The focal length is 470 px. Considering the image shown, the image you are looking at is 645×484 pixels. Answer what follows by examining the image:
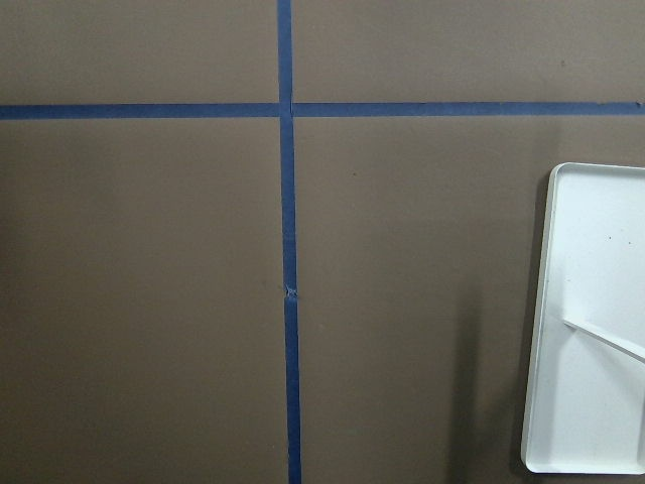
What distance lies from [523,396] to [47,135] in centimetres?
40.4

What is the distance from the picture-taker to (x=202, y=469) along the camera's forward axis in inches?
14.13

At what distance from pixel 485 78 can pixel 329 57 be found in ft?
0.377

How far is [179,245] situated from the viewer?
13.46 inches

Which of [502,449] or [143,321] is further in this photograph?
[502,449]

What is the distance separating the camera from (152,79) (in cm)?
33.0

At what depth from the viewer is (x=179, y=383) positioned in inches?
13.85

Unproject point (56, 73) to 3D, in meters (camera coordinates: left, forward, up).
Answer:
(0.185, 0.326, 0.120)

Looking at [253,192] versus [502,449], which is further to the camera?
[502,449]

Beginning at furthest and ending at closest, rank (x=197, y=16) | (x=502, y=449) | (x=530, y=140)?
1. (x=502, y=449)
2. (x=530, y=140)
3. (x=197, y=16)

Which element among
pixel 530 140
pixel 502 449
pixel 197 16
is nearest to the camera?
pixel 197 16

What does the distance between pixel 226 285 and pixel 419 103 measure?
19.5 centimetres

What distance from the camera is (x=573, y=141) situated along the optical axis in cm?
35.0

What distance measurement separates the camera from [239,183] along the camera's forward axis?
0.340 m

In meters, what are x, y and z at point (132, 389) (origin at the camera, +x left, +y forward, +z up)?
(0.142, 0.350, -0.108)

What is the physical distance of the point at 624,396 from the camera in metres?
0.370

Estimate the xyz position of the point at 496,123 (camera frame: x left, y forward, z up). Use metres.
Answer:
(-0.128, 0.346, 0.089)

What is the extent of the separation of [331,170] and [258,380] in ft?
0.546

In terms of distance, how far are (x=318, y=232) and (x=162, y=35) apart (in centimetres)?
17.6

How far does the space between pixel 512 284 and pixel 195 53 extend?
0.288 meters

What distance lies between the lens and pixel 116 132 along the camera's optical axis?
1.088 feet

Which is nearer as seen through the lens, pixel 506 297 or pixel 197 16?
pixel 197 16

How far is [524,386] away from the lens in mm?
367
